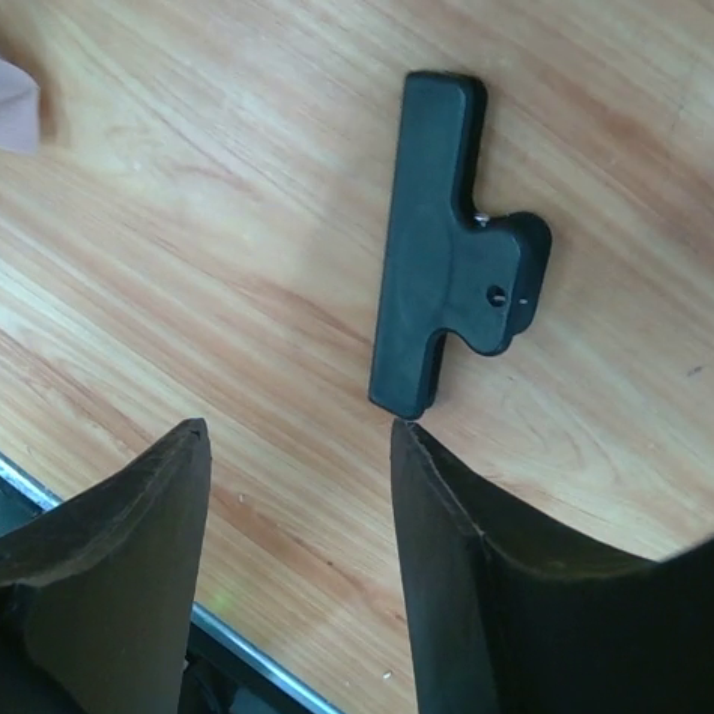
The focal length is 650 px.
From the wrist camera's view, which side of the black clip faces toward the gripper: right or left? Left.
Hit the black clip from its right side, as seen in the image: would it move toward the picture's middle? Yes.
